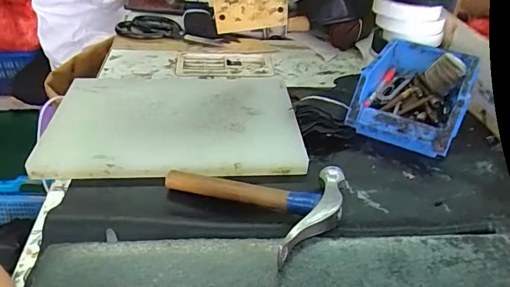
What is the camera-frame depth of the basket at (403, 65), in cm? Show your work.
Opposite edges: (360, 76), (467, 111)
Real span across the view ≈ 14.7 cm
Span in pixels = sqrt((467 - 360)^2 + (111 - 76)^2) = 113 px
Focal length ≈ 420 px
Depth = focal length * real span / span in pixels = 420 * 14.7 / 113 = 54.6 cm
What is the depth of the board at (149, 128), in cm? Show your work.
Opposite edges: (24, 163), (309, 159)
Real span across the view ≈ 35.7 cm
Span in pixels = sqrt((309 - 24)^2 + (163 - 159)^2) = 285 px
Depth = focal length * real span / span in pixels = 420 * 35.7 / 285 = 52.6 cm
